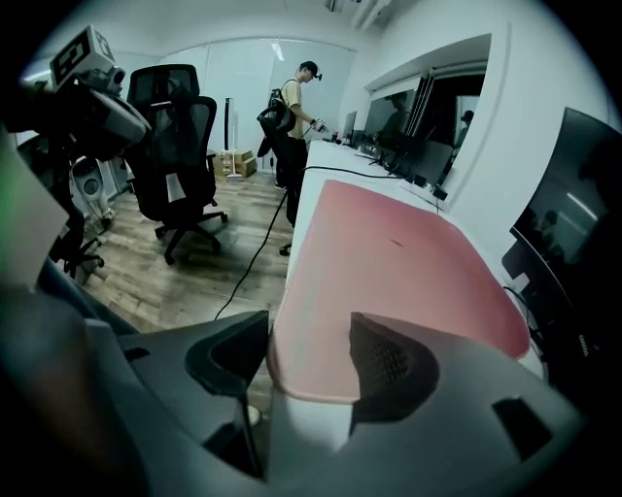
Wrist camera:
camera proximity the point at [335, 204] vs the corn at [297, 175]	not visible
flat pink rectangular desk mat position in the image	[390, 262]
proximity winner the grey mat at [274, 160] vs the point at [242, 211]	grey mat not found
